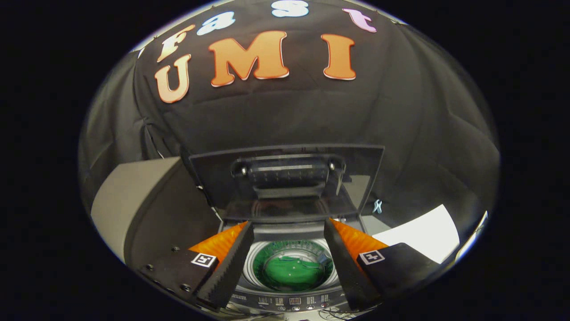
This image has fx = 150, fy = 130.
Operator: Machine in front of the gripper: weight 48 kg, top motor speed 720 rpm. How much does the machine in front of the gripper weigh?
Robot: 48 kg
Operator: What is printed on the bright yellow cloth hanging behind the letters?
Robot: The cloth is black, not yellow.
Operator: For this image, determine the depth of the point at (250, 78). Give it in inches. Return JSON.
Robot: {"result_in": 21.9}
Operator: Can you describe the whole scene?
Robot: A wide fisheye view shows two gripper fingers with orange parts in front of a machine that has a raised dark lid and a round green opening, like a top-loading washer. Behind it hangs a dark cloth with colorful letters spelling "Fast UMI". A pale panel stands on the left and a bright white flat shape is on the right.
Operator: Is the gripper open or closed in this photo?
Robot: The gripper is open, with a gap between its two fingers.
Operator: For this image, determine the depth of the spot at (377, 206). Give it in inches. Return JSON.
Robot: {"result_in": 42.2}
